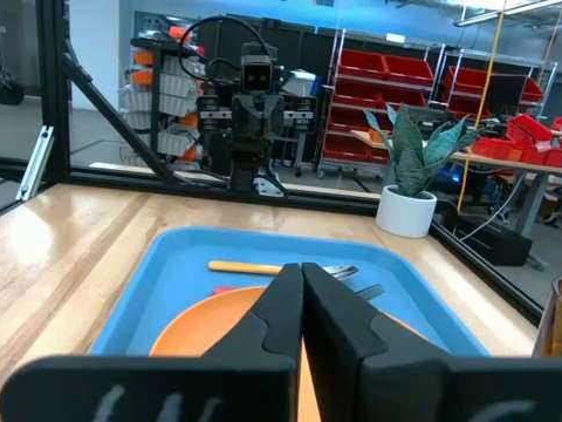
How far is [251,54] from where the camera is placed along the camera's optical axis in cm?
58.0

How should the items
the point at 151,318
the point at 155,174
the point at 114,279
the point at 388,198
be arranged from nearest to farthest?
the point at 151,318 → the point at 114,279 → the point at 388,198 → the point at 155,174

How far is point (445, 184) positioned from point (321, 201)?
2.810 m

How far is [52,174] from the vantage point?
668 millimetres

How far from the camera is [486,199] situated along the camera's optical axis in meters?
3.566

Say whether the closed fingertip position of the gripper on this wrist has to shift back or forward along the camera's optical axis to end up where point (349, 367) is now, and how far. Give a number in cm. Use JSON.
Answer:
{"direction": "back", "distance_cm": 4.6}

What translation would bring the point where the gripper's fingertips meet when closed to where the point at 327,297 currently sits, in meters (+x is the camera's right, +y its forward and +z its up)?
(0.005, -0.027, 0.001)

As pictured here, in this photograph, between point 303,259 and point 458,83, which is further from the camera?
point 458,83

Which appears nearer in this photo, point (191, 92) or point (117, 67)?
point (191, 92)

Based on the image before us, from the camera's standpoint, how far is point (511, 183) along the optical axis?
3427 mm

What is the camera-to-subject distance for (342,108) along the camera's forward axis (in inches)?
145.42

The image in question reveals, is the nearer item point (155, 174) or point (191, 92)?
point (155, 174)

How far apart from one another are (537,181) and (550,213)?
116.0cm

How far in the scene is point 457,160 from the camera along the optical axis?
7.892ft

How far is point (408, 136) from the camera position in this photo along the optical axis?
2.024 feet

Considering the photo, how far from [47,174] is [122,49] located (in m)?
4.030

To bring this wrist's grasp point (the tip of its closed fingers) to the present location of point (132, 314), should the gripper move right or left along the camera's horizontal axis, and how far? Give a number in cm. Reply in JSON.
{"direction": "left", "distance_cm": 14.1}

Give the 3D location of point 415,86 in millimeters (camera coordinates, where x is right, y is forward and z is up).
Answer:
(1248, 3616, 1166)

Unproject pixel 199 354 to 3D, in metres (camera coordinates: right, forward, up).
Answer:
(-0.068, 0.310, -0.119)

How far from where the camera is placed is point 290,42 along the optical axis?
3.589 m

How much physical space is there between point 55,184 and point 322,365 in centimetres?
72.9

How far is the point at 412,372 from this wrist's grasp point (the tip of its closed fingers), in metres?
0.068

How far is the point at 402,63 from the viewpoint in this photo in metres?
3.610

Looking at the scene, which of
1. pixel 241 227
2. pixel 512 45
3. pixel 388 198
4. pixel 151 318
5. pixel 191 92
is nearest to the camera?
pixel 151 318

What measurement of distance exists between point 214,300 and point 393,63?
147.36 inches

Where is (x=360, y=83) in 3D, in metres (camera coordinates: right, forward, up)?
(0.739, 3.629, 1.198)

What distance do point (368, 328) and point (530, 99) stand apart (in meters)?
4.490
